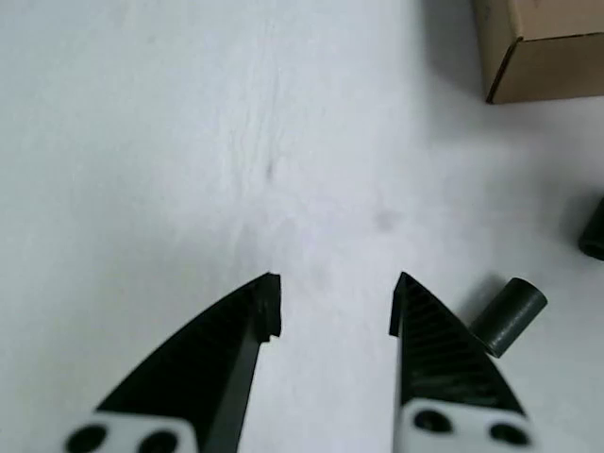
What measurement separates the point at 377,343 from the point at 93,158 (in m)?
0.203

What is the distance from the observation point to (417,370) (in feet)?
0.299

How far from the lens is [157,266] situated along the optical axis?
23.8 cm

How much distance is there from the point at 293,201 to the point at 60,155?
156mm

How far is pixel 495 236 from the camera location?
8.39 inches

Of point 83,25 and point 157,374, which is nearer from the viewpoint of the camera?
point 157,374

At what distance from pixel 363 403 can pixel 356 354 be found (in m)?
0.022

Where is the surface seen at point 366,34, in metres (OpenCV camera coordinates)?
(0.039, -0.118, 0.262)

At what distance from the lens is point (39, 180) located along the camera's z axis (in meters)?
0.269

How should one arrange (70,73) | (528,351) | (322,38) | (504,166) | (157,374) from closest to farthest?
1. (157,374)
2. (528,351)
3. (504,166)
4. (322,38)
5. (70,73)

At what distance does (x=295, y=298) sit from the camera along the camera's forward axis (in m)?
0.220

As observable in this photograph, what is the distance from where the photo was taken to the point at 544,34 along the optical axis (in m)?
0.188

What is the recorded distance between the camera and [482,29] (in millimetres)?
232

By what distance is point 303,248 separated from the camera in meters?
0.227

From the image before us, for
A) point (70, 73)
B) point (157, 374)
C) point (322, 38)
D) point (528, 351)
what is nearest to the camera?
point (157, 374)

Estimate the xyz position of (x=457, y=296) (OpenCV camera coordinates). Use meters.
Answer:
(0.075, 0.034, 0.208)

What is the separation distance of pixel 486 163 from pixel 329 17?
0.135 metres

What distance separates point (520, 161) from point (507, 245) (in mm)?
46

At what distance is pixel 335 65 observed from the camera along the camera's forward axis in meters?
0.259

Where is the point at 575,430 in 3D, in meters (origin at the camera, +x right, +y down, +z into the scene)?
(0.118, 0.088, 0.183)

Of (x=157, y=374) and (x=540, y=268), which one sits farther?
(x=540, y=268)

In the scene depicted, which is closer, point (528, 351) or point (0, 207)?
point (528, 351)

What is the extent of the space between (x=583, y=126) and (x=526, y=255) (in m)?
0.077
